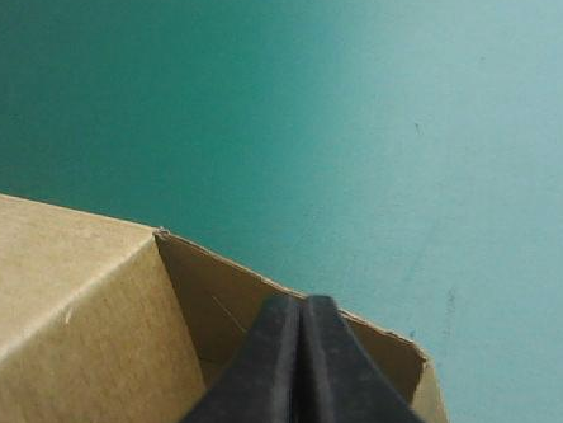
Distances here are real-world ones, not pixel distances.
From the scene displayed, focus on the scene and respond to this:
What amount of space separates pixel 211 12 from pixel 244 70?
0.09 m

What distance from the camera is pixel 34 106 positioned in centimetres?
57.5

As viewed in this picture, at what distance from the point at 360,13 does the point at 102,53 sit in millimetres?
246

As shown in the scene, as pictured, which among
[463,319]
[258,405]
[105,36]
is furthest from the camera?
[105,36]

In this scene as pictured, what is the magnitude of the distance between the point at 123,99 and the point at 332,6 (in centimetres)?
20.8

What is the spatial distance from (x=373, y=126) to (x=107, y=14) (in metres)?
0.30

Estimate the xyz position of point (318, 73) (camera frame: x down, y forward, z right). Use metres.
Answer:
(-0.119, 0.531, 0.032)

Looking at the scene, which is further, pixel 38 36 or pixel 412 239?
pixel 38 36

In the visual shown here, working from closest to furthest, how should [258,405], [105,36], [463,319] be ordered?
[258,405], [463,319], [105,36]

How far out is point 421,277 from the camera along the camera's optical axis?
0.43 m

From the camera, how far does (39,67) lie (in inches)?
23.53

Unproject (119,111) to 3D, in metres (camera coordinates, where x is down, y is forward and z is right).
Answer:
(-0.089, 0.553, -0.143)

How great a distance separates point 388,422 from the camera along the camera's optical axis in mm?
78

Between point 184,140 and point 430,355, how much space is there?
0.26 m

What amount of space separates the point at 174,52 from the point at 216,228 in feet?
0.64

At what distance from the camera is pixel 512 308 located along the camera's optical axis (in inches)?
15.99

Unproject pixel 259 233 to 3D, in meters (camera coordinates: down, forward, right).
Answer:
(0.016, 0.468, -0.017)

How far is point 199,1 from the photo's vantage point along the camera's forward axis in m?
0.60

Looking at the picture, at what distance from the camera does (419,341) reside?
16.04 inches

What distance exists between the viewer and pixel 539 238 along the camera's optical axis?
426mm

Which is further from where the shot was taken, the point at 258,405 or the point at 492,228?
the point at 492,228

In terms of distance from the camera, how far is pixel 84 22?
0.62 m

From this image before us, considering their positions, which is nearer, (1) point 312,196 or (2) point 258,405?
(2) point 258,405
